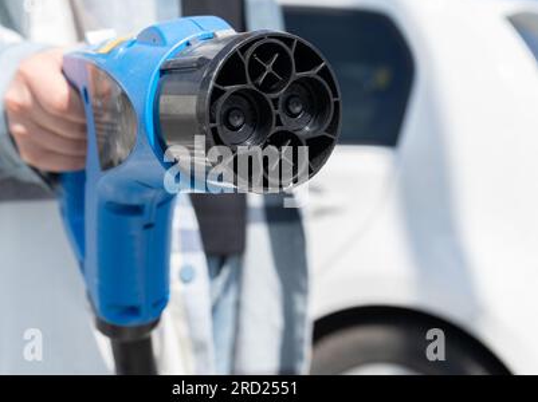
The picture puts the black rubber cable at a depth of 68.0 centimetres.
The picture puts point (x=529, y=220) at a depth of 94.2 centimetres.
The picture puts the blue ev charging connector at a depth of 50.9 centimetres.
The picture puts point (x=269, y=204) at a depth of 81.6 centimetres.
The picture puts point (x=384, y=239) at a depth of 98.4 centimetres.
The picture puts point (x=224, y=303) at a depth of 79.5 centimetres.
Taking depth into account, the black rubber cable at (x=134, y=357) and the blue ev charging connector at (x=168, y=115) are 22.0 centimetres apart.
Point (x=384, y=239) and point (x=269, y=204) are 20.1 centimetres apart.
